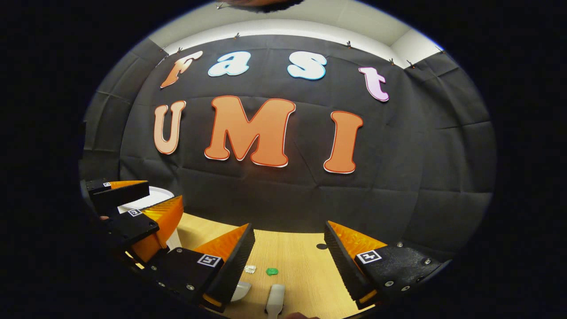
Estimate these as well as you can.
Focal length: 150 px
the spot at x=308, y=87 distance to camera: 0.596 metres
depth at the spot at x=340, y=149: 0.614 metres
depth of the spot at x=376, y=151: 0.610 metres
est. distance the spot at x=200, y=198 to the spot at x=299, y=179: 0.533 metres
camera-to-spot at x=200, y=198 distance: 0.642 metres
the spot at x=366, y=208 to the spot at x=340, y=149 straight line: 0.382 metres
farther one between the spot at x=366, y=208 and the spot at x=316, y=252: the spot at x=366, y=208
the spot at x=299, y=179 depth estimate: 0.629 metres
